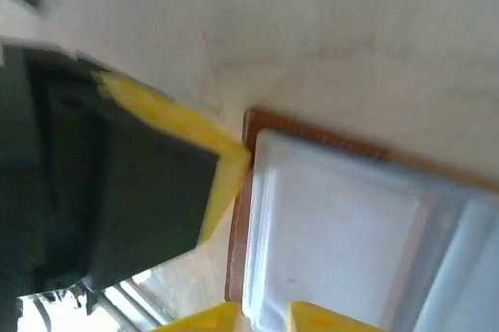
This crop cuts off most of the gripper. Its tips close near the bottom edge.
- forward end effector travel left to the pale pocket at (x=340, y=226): 46 mm
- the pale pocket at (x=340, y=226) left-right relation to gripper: right
